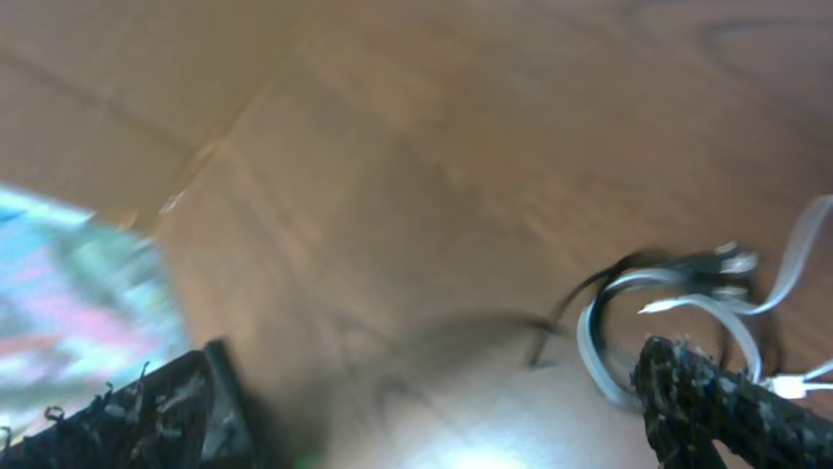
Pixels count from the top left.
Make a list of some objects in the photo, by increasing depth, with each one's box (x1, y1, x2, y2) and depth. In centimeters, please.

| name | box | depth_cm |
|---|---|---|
| white cable | [639, 294, 763, 383] | 30.2 |
| white cable | [722, 194, 833, 315] | 30.5 |
| black cable | [528, 246, 784, 374] | 32.8 |
| white cable | [577, 268, 683, 409] | 35.1 |
| cardboard box | [0, 0, 298, 229] | 67.3 |

